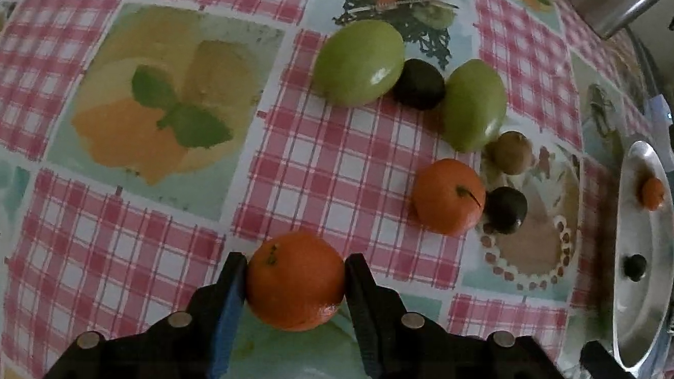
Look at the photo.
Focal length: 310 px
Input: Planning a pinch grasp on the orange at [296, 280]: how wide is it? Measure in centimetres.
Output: 3.6 centimetres
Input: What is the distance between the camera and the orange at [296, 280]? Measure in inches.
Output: 4.1 inches
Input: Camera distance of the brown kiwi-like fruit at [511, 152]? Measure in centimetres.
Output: 14.9 centimetres
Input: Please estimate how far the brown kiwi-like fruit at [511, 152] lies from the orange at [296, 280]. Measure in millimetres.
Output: 142 millimetres
